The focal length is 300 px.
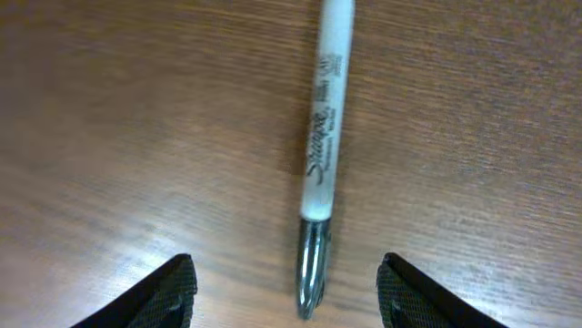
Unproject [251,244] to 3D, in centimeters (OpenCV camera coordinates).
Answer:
(-1.9, 3.8, 13.9)

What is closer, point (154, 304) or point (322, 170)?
point (154, 304)

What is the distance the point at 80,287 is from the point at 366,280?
0.489 feet

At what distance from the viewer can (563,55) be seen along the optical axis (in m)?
0.106

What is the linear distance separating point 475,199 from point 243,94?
0.106m

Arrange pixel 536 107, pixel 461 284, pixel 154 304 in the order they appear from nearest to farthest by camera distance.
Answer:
pixel 154 304 < pixel 536 107 < pixel 461 284

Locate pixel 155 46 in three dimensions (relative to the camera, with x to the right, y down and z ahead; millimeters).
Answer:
(-56, -49, 121)

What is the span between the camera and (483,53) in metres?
0.109

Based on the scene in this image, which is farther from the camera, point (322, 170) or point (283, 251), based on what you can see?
point (283, 251)

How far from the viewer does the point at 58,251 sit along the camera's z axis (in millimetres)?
152

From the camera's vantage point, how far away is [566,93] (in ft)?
0.358

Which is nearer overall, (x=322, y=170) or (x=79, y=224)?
(x=322, y=170)

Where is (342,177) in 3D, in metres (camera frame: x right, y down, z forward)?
(0.021, 0.005, 0.126)

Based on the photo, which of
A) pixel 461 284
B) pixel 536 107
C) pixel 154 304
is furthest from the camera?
pixel 461 284

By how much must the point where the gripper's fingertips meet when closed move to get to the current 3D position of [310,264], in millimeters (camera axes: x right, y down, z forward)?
(9, 8, 28)

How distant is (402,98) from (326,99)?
0.032m

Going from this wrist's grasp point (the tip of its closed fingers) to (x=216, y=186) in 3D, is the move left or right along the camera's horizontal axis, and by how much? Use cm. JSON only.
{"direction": "left", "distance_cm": 3.3}

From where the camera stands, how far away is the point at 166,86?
124 millimetres

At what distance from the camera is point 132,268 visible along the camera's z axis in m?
0.149

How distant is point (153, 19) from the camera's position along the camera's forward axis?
0.118 m

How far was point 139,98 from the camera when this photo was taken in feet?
0.416

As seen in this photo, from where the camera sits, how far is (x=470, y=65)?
0.110 metres

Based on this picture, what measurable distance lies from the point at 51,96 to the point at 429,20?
6.37 inches

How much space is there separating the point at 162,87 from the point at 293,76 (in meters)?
0.056

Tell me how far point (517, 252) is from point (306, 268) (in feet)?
0.300

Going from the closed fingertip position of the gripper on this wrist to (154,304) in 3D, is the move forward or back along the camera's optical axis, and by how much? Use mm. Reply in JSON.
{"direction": "back", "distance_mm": 28}

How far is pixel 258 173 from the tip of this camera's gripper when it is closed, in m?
0.047
